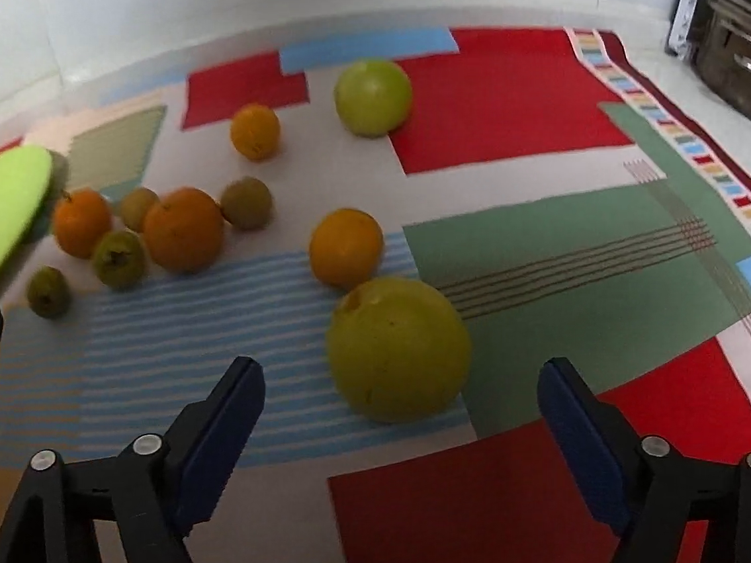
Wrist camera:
**Question:** With one ping from a sonar on the camera, would it pick up the echo off the large yellow-green fruit near (397, 348) before the one off the green apple?
**Answer:** Yes.

**Question:** Would the large yellow-green fruit near (397, 348) lead if the large yellow-green fruit near (397, 348) and the green apple got reeled in toward the camera together?
**Answer:** Yes.

